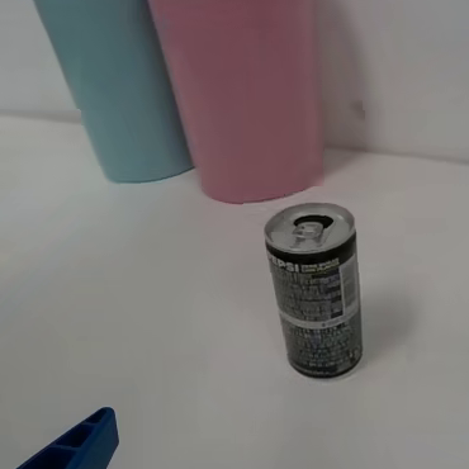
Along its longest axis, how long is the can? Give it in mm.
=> ~112 millimetres
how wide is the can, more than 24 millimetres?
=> yes
